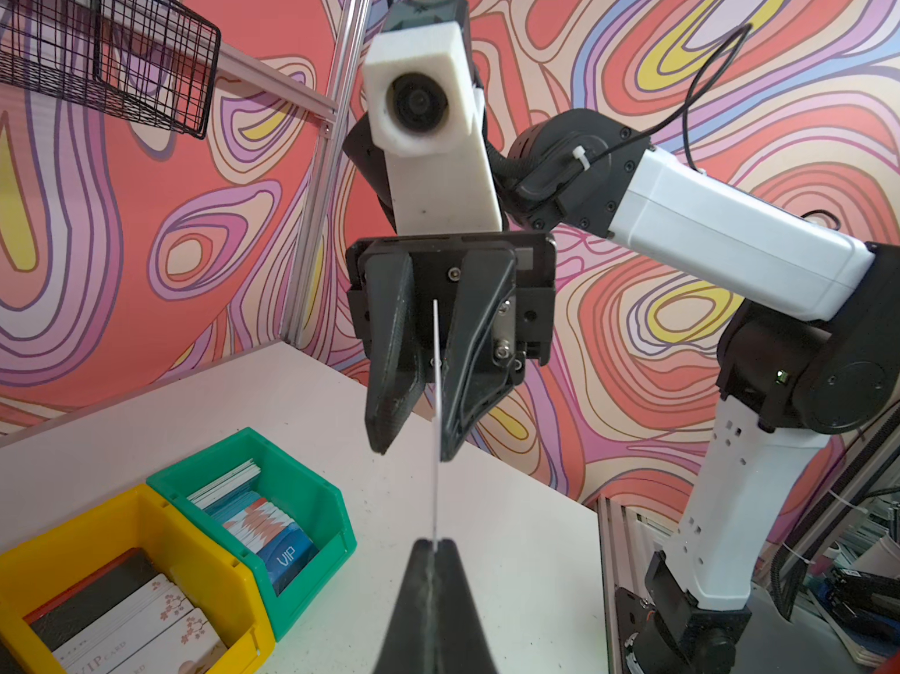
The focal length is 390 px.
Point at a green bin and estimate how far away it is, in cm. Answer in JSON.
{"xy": [290, 485], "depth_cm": 45.6}
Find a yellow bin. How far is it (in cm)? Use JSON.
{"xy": [45, 565], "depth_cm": 30.8}
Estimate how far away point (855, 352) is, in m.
0.28
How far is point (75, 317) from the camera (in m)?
0.50
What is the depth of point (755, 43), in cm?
52.7
